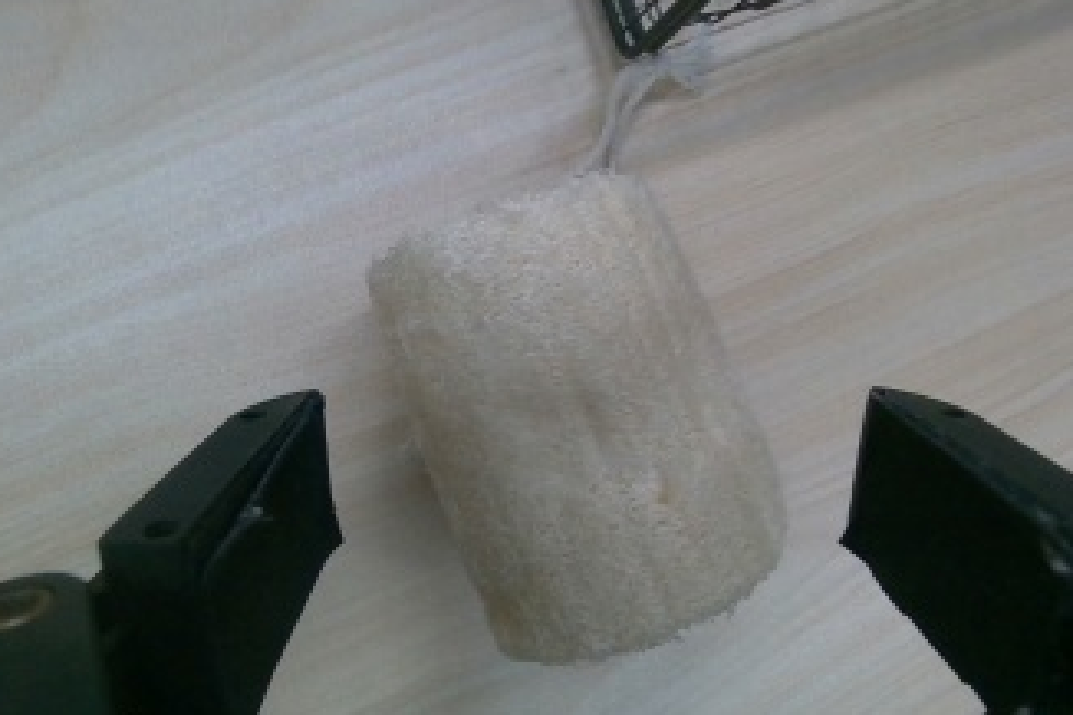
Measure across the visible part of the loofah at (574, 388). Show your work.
Real span ~ 7.7 cm
Edge pixels: (535, 193), (627, 652)
Span in pixels = sqrt((627 - 535)**2 + (652 - 193)**2) = 468 px
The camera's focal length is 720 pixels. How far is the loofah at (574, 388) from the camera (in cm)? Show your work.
Depth = focal length * real span / span in pixels = 720 * 7.7 / 468 = 11.8 cm
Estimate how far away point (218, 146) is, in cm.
15.4
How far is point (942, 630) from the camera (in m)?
0.081
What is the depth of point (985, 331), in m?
0.203
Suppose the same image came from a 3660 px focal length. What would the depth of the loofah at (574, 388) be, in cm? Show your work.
Depth = focal length * real span / span in pixels = 3660 * 7.7 / 468 = 60.2 cm
